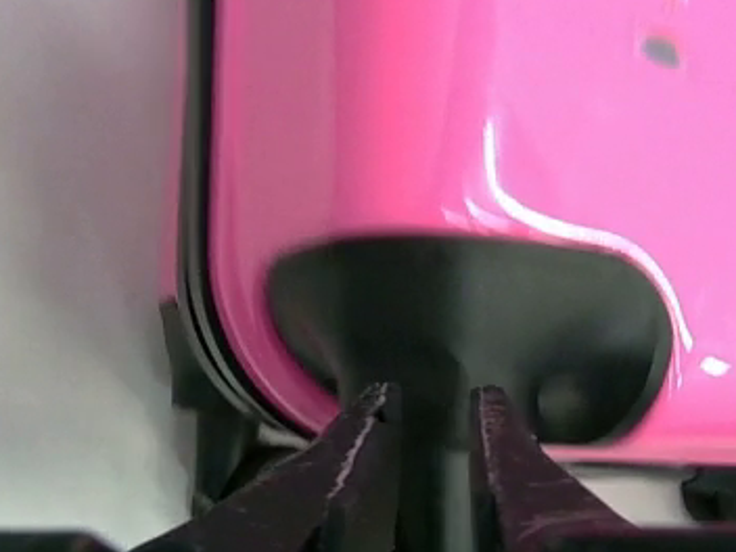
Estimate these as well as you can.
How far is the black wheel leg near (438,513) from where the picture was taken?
That's 170 mm.
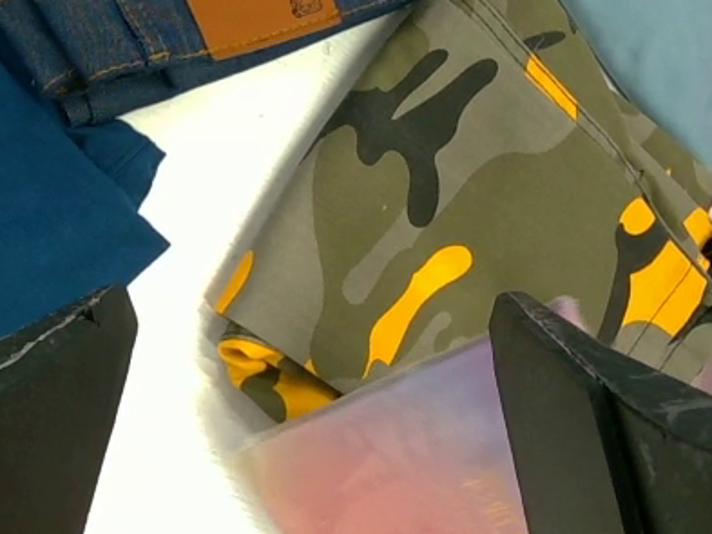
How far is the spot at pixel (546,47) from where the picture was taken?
That's 375 mm.
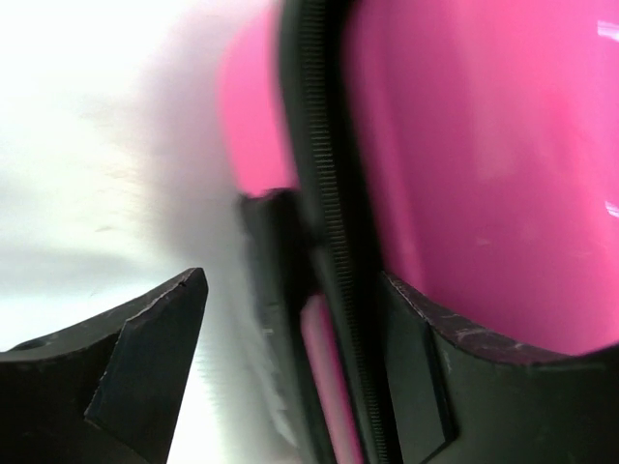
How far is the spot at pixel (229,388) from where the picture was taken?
That's 242 mm.
